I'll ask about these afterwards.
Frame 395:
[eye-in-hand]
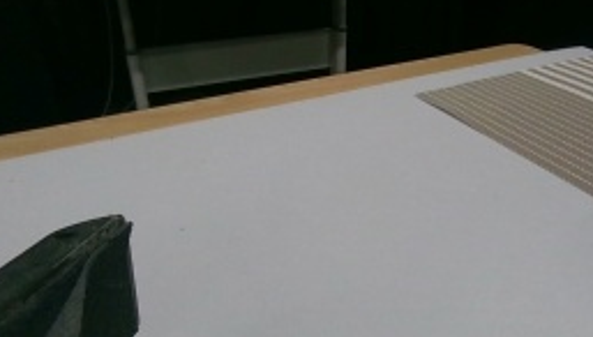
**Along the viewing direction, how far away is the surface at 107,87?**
1.75 metres

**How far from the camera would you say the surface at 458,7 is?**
1.53 metres

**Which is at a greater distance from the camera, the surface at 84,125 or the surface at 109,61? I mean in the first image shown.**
the surface at 109,61

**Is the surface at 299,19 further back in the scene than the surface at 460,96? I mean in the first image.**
yes

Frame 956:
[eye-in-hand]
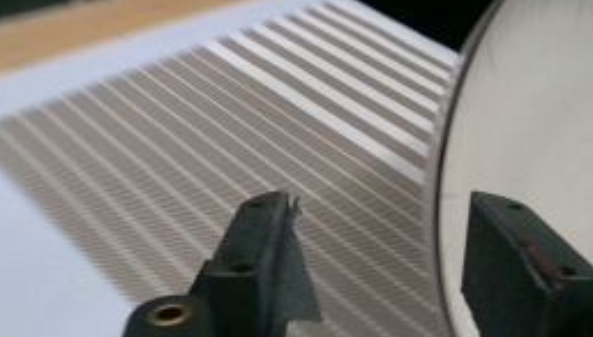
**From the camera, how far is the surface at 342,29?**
0.40 metres

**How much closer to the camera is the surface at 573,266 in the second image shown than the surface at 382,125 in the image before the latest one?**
0.38 metres

